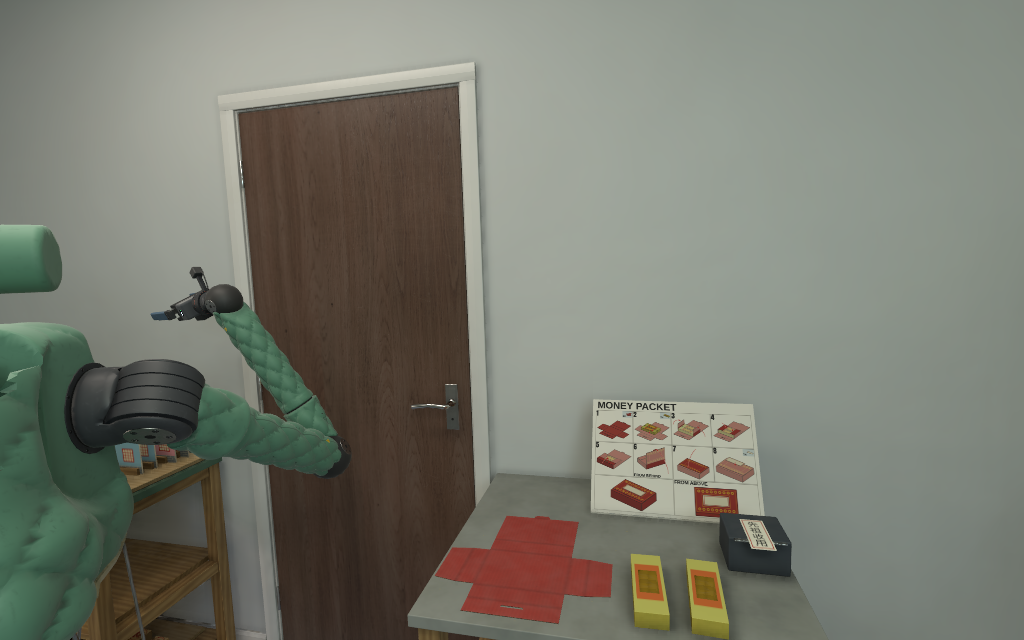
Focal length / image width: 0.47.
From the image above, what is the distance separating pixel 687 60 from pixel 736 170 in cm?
32.4

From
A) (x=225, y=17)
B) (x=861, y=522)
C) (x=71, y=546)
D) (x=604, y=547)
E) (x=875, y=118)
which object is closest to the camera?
(x=71, y=546)

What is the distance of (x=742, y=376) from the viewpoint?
1390mm

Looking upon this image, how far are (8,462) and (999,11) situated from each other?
2092 millimetres

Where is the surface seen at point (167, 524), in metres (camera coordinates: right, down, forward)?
(-1.344, 0.798, 1.936)

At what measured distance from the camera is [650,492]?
1.286 meters

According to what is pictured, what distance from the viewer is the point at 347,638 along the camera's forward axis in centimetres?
180.1

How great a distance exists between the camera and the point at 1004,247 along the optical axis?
1.218 meters

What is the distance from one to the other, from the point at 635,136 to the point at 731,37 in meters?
0.337

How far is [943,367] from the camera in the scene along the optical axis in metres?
1.276

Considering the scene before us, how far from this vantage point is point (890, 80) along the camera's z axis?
1.235 metres

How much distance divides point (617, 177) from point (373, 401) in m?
1.056

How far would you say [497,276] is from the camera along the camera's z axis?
4.992 feet

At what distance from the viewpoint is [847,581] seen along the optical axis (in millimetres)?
1386

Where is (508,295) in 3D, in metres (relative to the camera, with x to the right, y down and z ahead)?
(-0.011, -0.075, 1.520)

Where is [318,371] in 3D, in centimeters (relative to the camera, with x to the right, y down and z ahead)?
(-66.6, 17.7, 170.6)

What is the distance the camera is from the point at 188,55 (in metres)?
1.685

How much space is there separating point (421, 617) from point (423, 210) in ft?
3.615

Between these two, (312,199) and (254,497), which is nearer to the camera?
(312,199)

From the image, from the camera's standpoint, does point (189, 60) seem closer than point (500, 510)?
No

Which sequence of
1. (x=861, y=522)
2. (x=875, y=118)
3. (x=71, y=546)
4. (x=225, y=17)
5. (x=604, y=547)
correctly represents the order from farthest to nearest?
(x=225, y=17) > (x=861, y=522) > (x=875, y=118) > (x=604, y=547) > (x=71, y=546)

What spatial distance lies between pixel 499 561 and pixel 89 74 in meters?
2.174

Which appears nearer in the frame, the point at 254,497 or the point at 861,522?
the point at 861,522
